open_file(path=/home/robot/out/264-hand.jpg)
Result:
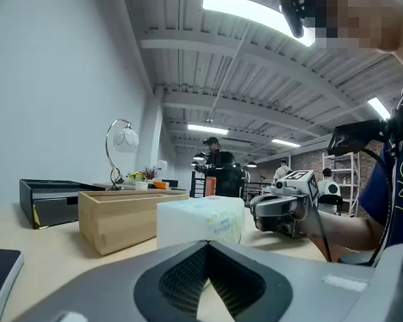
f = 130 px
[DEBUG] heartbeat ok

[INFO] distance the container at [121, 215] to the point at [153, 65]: 2.92 m
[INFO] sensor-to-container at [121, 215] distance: 0.18 m
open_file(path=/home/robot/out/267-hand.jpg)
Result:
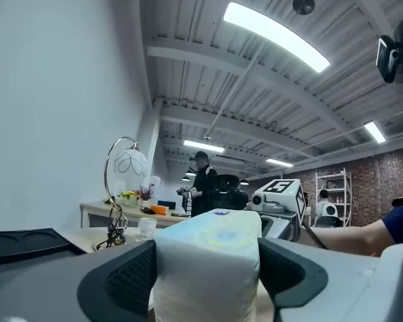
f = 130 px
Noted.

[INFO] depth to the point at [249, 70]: 1.58 m
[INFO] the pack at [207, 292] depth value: 0.05 m
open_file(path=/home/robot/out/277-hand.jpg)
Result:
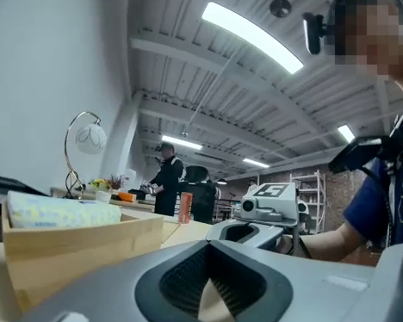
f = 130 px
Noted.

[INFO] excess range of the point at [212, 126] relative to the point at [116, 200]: 2.18 m
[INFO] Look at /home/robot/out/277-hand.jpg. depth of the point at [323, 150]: 2.95 m
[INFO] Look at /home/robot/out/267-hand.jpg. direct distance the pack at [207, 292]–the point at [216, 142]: 4.19 m
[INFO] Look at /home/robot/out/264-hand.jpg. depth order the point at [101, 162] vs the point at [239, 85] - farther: the point at [239, 85]
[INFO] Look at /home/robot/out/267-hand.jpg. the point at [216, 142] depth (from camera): 4.16 m
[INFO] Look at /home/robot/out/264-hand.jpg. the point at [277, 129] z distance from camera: 3.81 m
